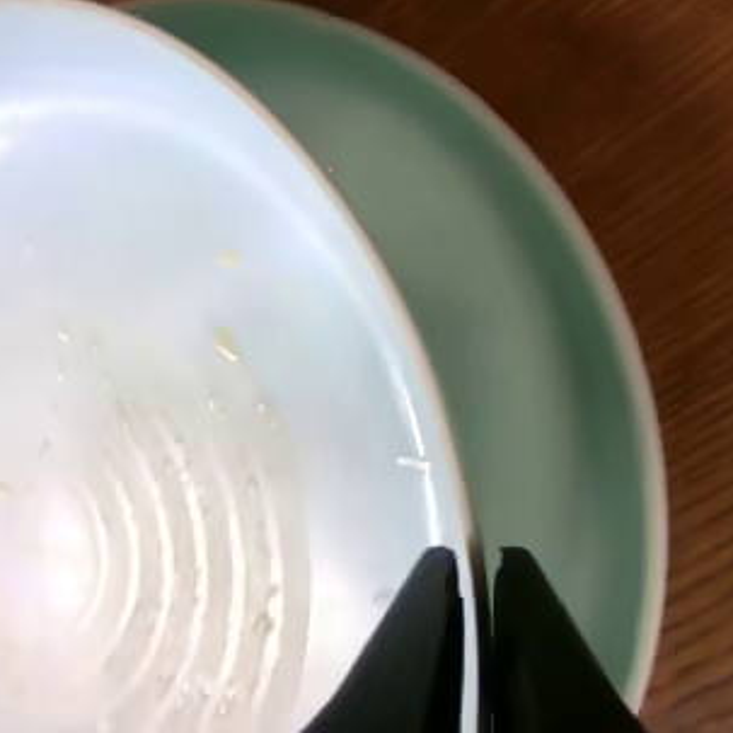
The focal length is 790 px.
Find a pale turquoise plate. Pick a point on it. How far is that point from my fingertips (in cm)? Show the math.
Where the fingertips would meet: at (475, 582), depth ≈ 9.5 cm
Pale turquoise plate: at (465, 214), depth ≈ 14.9 cm
Ahead = object depth - fingertip depth = 14.9 - 9.5 = 5.4 cm
Right of the fingertips ≈ -0.2 cm
Down from the fingertips ≈ -5.0 cm
Total distance = √(ahead² + right² + down²) = √(5.4² + (-0.2)² + (-5.0)²) = 7.4 cm
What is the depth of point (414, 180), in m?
0.15
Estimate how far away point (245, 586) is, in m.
0.12
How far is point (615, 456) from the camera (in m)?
0.14
